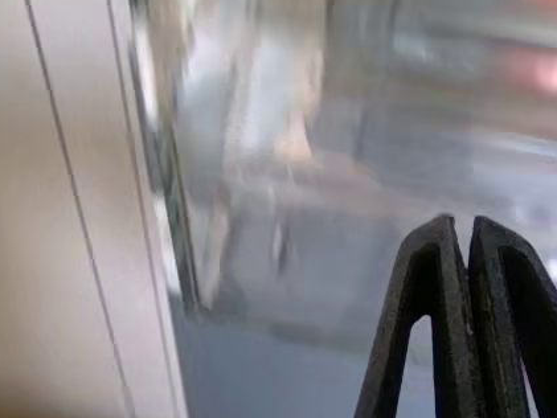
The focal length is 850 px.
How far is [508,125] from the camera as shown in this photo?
418 millimetres

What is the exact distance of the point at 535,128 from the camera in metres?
0.42

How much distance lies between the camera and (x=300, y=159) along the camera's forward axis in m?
0.47

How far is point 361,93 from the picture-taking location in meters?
0.42
